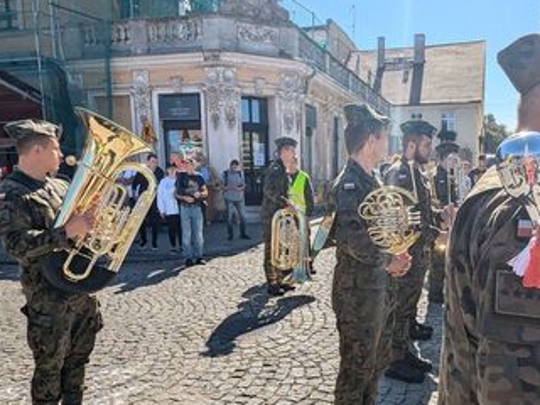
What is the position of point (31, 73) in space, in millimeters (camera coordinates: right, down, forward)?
(-6822, -3645, 17306)

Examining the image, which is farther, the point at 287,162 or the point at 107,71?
the point at 107,71

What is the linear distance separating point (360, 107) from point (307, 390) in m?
2.55

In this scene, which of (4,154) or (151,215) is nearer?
(151,215)

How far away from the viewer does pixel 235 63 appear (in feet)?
56.1

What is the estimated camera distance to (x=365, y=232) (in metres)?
3.67

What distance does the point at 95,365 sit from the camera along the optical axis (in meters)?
5.69

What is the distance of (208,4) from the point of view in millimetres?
25198

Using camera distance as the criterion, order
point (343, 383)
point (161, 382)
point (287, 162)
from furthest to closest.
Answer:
point (287, 162) > point (161, 382) > point (343, 383)

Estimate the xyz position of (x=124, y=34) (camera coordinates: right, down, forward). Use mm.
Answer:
(-4412, -5154, 18271)

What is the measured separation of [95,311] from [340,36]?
3774 cm

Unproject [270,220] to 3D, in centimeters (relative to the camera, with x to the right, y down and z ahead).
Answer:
(6, 31, 830)

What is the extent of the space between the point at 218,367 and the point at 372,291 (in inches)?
95.2

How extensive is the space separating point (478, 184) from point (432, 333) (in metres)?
4.88

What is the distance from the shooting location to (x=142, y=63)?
17.7m

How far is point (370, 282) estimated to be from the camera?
365cm

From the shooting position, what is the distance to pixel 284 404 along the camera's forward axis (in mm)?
4468

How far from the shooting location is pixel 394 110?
4063 centimetres

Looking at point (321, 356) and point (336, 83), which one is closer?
point (321, 356)

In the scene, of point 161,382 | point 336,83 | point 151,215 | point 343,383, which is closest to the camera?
point 343,383

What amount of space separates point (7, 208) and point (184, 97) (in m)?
14.2

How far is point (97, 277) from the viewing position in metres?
3.77

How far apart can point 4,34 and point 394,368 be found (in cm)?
1839
